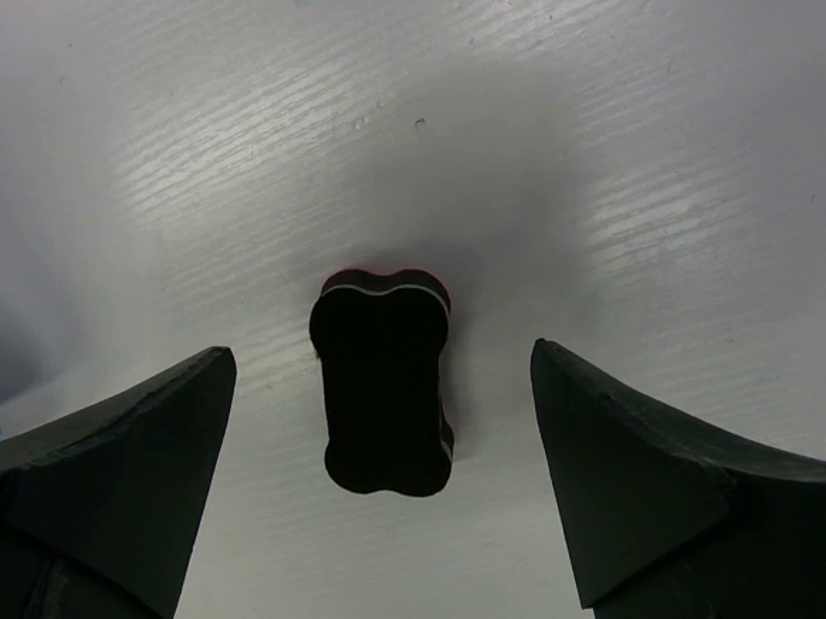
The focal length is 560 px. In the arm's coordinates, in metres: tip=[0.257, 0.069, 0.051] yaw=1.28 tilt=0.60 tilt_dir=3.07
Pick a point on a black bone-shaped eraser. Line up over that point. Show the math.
Black bone-shaped eraser: pixel (382, 384)
Spot straight below the gripper: (390, 340)
Offset right in the picture ≈ -0.003 m
Offset up in the picture ≈ -0.014 m
Picture right, in the arm's axes = (cos(yaw), sin(yaw)) = (cos(1.28), sin(1.28)) = (0.287, 0.958)
Picture up, in the arm's axes = (-sin(yaw), cos(yaw)) = (-0.958, 0.287)
Move = offset right × picture right + offset up × picture up = -0.003 × (0.287, 0.958) + (-0.014) × (-0.958, 0.287) = (0.013, -0.007) m
New position = tip + move = (0.257, 0.069) + (0.013, -0.007) = (0.270, 0.062) m
Distance to move = √(0.013² + (-0.007)²) = 0.015 m
Lined up to begin with (within 0.02 m)? 0.015 < 0.02, so yes
